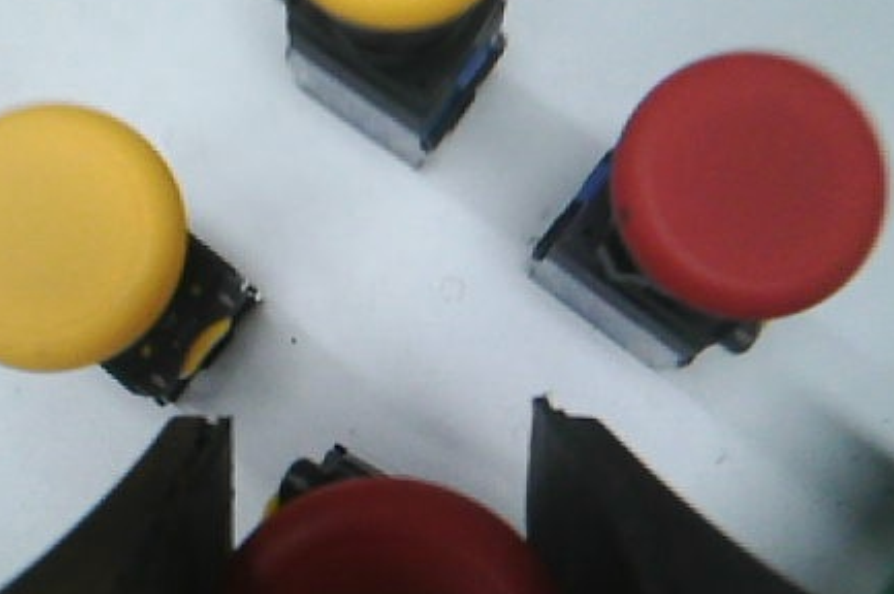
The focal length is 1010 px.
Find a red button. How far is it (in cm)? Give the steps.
Position in the image: (750, 166)
Opposite edges: (612, 186), (884, 186)
Size in the image = 884 - 612 = 272 px
True size ≈ 3.8 cm
Distance from the camera = focal length * true size / size in the image = 1010 * 3.8 / 272 = 14.1 cm
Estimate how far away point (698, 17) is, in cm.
22.9
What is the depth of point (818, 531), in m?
0.207
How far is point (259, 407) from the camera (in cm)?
21.3
